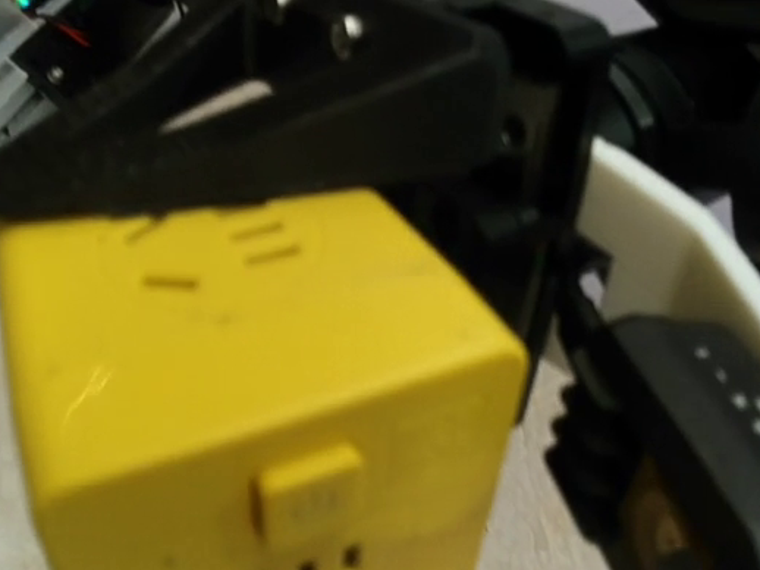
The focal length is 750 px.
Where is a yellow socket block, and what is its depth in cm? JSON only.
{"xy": [266, 395], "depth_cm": 7.5}
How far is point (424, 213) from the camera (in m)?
0.12
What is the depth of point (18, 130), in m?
0.49
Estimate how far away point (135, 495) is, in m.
0.07
